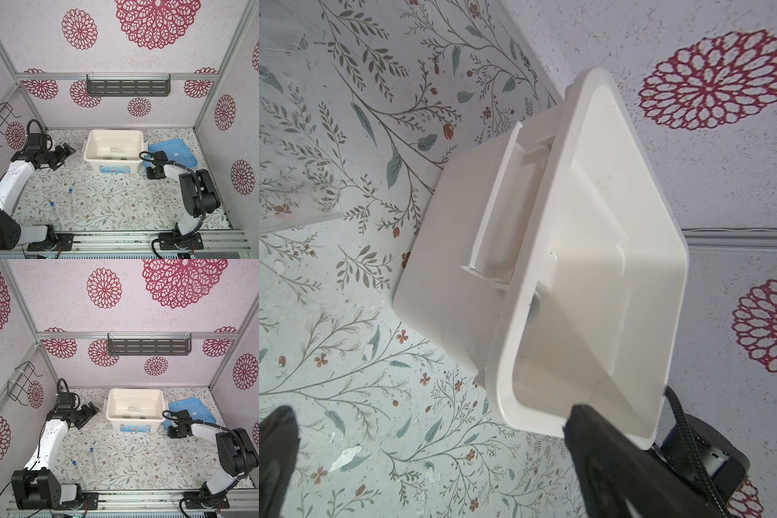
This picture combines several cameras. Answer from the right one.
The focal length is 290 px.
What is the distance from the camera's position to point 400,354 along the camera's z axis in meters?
0.297

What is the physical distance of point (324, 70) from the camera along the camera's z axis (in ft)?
0.708

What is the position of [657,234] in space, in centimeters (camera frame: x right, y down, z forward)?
(15.7, -2.8, 41.1)

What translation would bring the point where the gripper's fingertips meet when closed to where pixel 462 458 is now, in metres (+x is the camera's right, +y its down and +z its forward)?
(-0.050, 0.202, 0.295)

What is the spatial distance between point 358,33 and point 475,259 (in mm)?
242

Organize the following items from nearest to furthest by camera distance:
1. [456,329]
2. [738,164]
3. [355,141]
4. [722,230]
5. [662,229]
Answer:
[456,329] < [355,141] < [662,229] < [738,164] < [722,230]

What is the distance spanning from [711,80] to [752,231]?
469 millimetres

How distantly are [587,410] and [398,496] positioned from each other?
0.336 meters

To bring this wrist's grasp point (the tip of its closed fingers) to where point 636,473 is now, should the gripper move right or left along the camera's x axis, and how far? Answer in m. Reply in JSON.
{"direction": "right", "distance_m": 0.052}

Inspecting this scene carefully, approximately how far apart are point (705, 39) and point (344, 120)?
0.468 meters

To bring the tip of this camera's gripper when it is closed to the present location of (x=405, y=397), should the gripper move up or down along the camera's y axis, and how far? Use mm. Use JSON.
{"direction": "down", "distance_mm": 96}

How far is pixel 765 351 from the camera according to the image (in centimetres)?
79.5

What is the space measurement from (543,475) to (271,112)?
64.9 cm

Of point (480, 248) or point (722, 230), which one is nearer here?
point (480, 248)

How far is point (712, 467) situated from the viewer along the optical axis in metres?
0.409

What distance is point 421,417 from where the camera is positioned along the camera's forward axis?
0.326 meters

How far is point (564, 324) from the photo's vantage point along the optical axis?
487mm

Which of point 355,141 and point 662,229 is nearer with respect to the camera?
point 355,141

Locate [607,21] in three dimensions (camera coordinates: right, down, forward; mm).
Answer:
(112, -300, 438)

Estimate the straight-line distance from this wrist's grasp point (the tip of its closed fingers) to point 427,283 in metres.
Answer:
0.169

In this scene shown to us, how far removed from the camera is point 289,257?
0.202 m

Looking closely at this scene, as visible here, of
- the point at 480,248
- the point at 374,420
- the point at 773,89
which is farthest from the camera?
the point at 773,89

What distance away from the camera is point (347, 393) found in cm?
25.0

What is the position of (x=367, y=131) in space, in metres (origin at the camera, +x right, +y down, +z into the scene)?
(-0.144, -0.116, 0.250)

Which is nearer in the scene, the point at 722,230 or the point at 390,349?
the point at 390,349

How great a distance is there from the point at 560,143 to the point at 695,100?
1.479 feet

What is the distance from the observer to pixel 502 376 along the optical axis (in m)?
0.162
